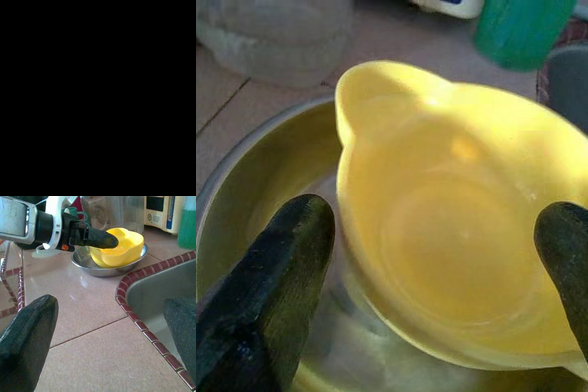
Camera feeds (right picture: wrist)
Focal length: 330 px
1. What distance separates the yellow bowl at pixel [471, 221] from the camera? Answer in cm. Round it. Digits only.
14
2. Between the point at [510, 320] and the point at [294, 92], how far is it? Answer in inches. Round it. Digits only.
7
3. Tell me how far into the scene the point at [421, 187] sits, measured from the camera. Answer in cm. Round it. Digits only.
14
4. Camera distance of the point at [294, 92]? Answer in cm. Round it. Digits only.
20
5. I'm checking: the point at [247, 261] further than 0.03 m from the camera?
Yes
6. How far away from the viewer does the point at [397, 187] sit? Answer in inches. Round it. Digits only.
5
